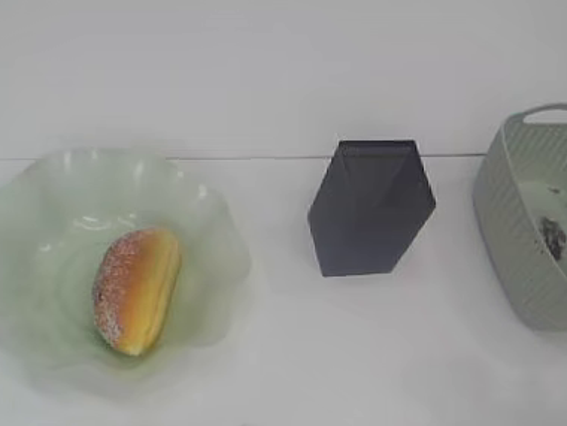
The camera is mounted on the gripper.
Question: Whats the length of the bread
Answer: approximately 10.5 centimetres

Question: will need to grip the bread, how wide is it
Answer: approximately 6.1 centimetres

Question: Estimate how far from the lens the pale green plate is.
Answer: approximately 62.9 centimetres

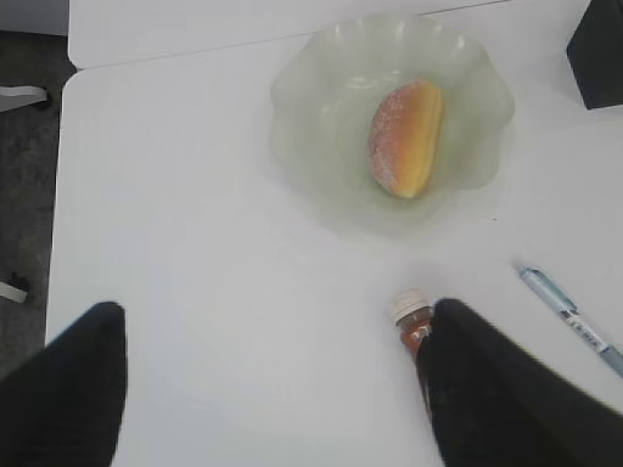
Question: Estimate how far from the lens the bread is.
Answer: approximately 53.2 centimetres

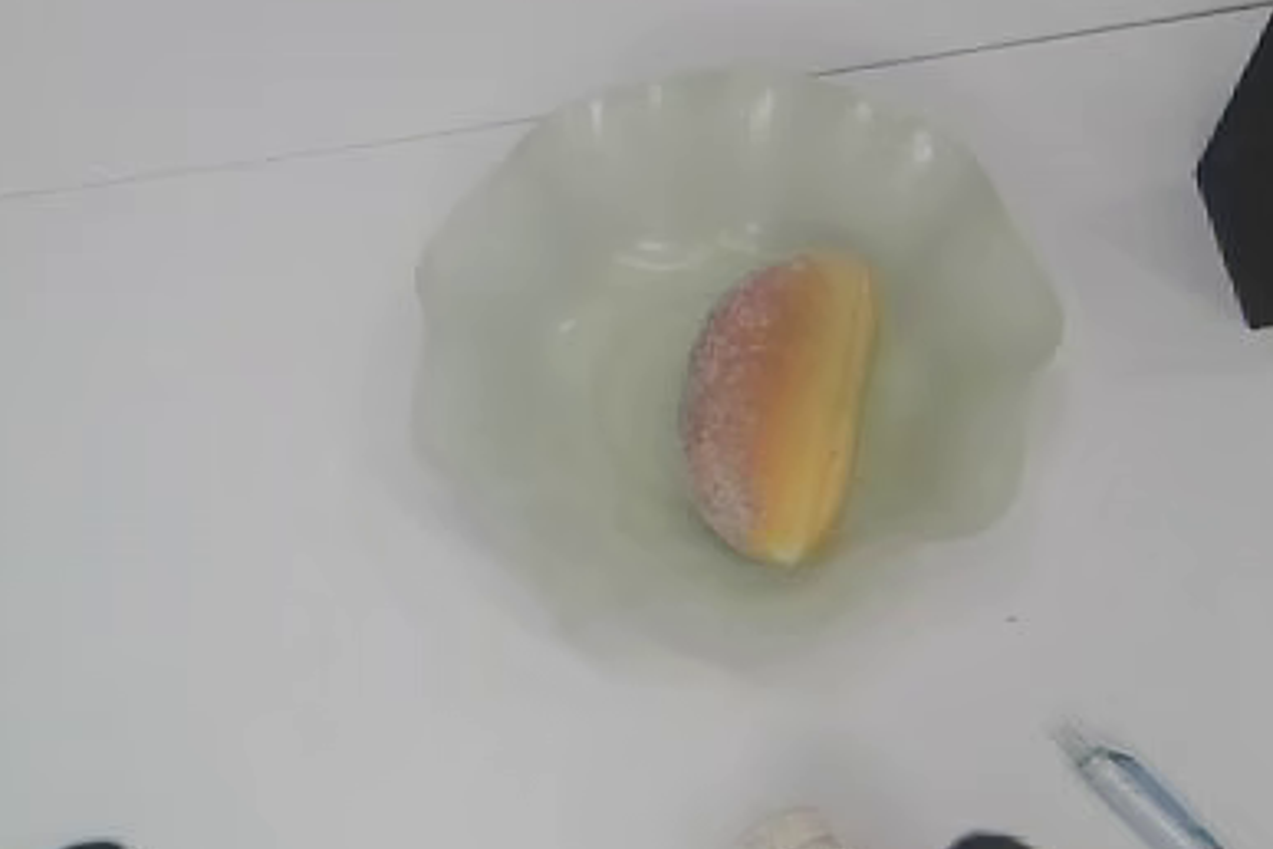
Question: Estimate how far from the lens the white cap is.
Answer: approximately 49.8 centimetres

